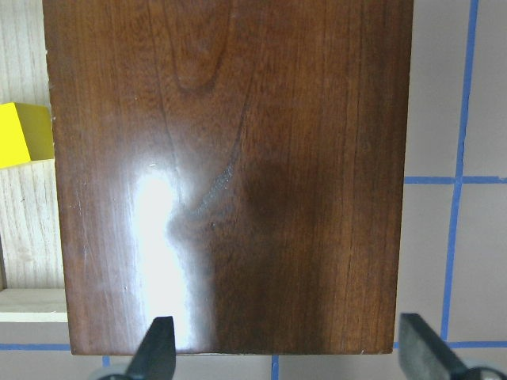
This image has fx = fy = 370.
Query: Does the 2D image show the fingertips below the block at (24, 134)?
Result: yes
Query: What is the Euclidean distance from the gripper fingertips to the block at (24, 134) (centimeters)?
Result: 27.5
